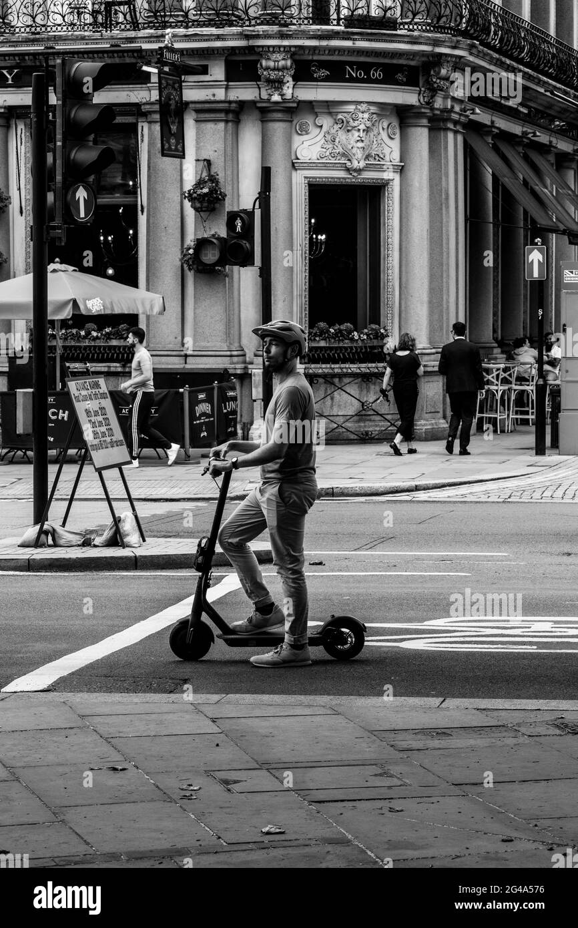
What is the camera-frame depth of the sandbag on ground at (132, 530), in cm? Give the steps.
Edges: (123, 512), (136, 548)
Actual span across the view ≈ 33.9 cm
Apparent span = sqrt((136 - 123)^2 + (548 - 512)^2) = 38 px
Focal length ≈ 1450 px
Distance from the camera = focal length * actual span / apparent span = 1450 * 33.9 / 38 = 1293.6 cm
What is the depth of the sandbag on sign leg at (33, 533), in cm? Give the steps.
Edges: (17, 545), (53, 544)
Actual span across the view ≈ 32.3 cm
Apparent span = sqrt((53 - 17)^2 + (545 - 544)^2) = 36 px
Distance from the camera = focal length * actual span / apparent span = 1450 * 32.3 / 36 = 1301.0 cm
